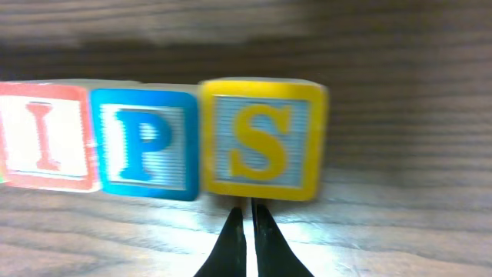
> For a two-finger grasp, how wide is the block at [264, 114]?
I'd put it at 3.0 centimeters.
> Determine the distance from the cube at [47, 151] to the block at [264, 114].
It's about 6.1 centimeters.
